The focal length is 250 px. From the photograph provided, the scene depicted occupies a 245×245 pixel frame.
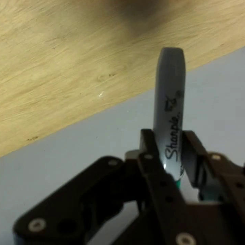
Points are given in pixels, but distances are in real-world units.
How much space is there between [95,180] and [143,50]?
355 mm

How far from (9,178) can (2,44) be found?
83.1 centimetres

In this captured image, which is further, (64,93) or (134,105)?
(134,105)

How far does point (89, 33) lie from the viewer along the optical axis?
1.218 ft

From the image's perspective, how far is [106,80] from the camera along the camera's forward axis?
463 millimetres

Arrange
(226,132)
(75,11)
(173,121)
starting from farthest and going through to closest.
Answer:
(226,132), (75,11), (173,121)

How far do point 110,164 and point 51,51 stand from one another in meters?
0.309

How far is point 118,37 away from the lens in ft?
1.274

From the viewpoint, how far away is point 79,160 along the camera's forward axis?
0.935 metres

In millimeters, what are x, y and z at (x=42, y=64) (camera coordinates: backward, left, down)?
(-395, 128, -92)

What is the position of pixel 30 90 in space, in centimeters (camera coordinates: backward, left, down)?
(-43.6, 16.2, -5.7)

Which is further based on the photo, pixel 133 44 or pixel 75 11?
pixel 133 44

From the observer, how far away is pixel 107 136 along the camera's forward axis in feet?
3.025

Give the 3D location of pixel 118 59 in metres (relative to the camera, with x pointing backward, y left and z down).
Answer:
(-0.426, 0.007, -0.108)

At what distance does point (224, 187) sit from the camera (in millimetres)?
97

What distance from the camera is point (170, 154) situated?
15.5 cm

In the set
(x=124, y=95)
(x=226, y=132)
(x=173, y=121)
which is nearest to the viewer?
(x=173, y=121)

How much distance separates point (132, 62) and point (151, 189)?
0.372 meters

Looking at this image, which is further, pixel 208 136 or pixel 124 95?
pixel 208 136

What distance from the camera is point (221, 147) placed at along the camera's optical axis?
72.4 cm

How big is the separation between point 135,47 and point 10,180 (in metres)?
0.872

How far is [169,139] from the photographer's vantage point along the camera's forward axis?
0.509ft

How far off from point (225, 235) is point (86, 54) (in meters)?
0.365
